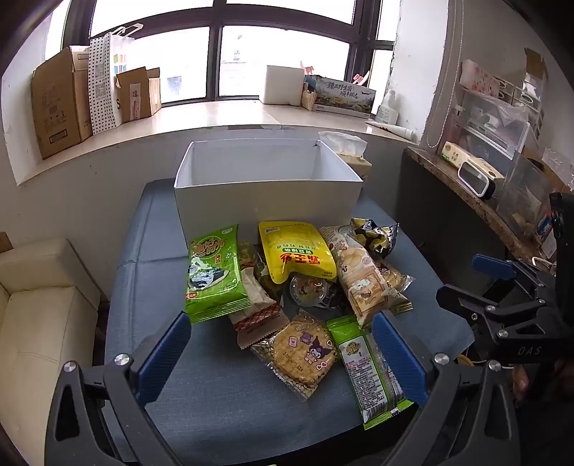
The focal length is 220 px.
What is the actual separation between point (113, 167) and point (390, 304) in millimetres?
675

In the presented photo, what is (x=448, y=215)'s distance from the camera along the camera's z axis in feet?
3.466

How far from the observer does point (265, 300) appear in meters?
0.256

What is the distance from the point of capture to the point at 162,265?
1.037ft

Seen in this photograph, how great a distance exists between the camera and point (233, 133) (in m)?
0.495

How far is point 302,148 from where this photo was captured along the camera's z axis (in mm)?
468

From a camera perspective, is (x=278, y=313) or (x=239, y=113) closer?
(x=278, y=313)

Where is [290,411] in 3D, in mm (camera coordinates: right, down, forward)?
(8, 181, 195)

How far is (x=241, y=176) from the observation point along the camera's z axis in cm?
48.0

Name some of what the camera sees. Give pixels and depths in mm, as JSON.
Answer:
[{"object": "open white box", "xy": [267, 201], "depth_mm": 314}, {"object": "blue-covered table", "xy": [151, 287], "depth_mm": 286}, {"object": "yellow pouch", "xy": [296, 251], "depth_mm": 265}, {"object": "green seaweed pack", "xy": [213, 272], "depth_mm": 257}, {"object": "cartoon wrapper", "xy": [305, 353], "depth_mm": 232}]

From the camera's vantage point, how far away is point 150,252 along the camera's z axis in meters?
0.332

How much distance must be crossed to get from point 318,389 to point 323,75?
1.280 meters

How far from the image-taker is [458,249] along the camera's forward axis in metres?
1.024

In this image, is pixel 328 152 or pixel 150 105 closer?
pixel 328 152

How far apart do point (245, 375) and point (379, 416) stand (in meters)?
0.169

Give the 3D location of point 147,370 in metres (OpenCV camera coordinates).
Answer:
(-0.052, 0.046, 0.063)

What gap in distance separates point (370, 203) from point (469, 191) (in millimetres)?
335

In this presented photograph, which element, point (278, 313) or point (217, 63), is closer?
point (278, 313)
